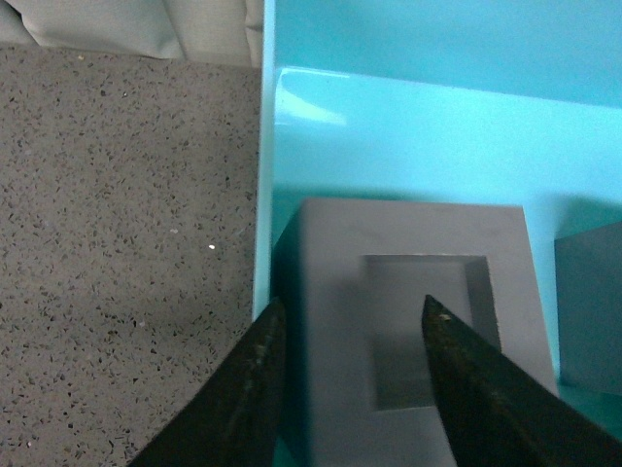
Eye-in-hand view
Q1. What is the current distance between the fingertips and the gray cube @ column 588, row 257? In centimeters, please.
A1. The straight-line distance between the gripper tips and the gray cube @ column 588, row 257 is 18.7 cm.

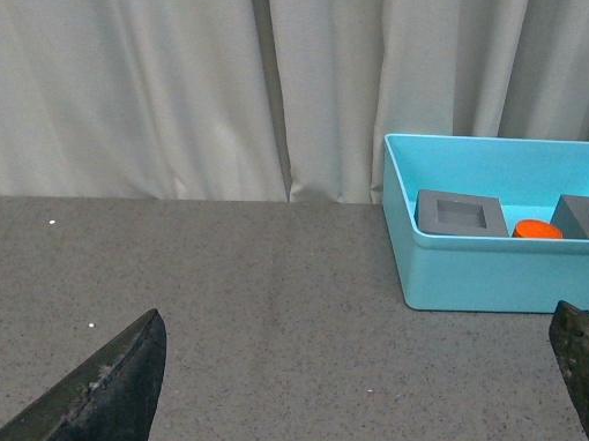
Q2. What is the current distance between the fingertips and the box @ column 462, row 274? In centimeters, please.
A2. The straight-line distance between the gripper tips and the box @ column 462, row 274 is 37.4 cm.

